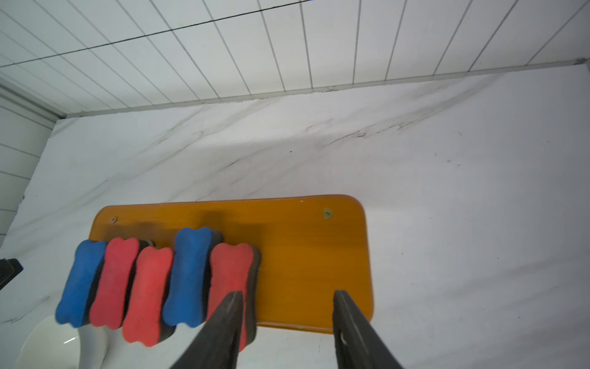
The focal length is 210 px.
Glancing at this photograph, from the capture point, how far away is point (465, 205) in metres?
0.284

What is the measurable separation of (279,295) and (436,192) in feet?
0.875

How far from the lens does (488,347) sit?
237mm

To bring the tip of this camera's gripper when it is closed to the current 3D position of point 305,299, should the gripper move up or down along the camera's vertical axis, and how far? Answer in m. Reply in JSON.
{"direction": "down", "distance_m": 0.035}

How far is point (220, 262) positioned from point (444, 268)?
11.06 inches

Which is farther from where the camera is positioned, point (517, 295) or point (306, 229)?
point (517, 295)

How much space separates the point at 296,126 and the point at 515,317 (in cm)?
38.0

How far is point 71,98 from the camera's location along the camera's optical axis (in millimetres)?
533

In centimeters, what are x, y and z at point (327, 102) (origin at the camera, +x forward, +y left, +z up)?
(38.5, -7.5, 14.3)

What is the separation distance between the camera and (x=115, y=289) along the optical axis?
18.7 centimetres

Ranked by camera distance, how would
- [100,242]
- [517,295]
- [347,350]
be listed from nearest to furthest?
[347,350], [100,242], [517,295]

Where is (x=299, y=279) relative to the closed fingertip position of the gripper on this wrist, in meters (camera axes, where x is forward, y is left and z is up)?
(0.076, -0.009, -0.022)

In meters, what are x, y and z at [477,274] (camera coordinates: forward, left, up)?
(0.259, -0.239, -0.105)

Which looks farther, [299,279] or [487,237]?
[487,237]

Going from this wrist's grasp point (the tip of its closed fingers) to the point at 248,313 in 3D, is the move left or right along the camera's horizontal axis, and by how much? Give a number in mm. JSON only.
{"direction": "left", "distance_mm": 30}

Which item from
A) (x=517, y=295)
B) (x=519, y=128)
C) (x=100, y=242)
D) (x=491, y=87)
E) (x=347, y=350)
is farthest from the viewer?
(x=491, y=87)

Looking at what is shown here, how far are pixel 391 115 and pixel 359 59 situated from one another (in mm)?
105

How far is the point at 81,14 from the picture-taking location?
0.332m

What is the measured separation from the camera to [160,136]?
463 mm

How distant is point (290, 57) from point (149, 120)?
1.176 feet

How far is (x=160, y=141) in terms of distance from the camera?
0.459 meters

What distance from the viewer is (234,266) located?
0.545 ft

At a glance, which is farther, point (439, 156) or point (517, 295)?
point (439, 156)

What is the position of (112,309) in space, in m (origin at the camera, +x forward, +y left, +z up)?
(0.182, 0.155, -0.103)

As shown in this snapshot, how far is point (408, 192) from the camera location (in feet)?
1.007

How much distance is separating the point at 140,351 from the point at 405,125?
0.547 meters

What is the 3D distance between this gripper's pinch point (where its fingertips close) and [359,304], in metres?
0.088
